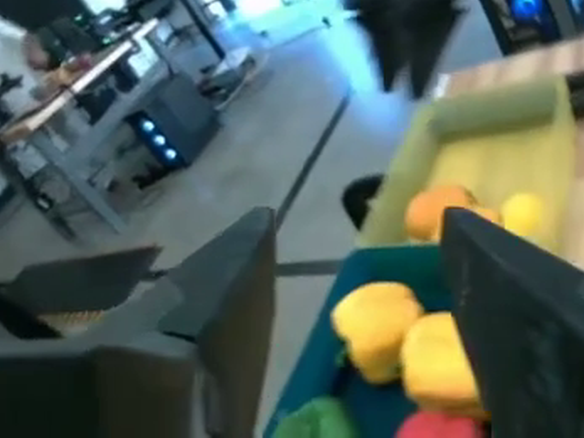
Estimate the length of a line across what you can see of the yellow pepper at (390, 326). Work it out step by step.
Real span ≈ 7.1 cm
Edge pixels: (346, 349), (421, 310)
Span in the image = √((421 − 346)² + (349 − 310)²) = 85 px
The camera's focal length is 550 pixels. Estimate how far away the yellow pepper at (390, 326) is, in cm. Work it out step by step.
Depth = focal length × real span ÷ span in the image = 550 × 7.1 ÷ 85 = 45.9 cm
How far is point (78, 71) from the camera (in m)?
3.349
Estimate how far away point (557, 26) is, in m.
2.038
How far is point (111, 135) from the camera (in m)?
3.544
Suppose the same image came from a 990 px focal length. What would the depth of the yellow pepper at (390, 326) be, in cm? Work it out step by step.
Depth = focal length × real span ÷ span in the image = 990 × 7.1 ÷ 85 = 82.7 cm
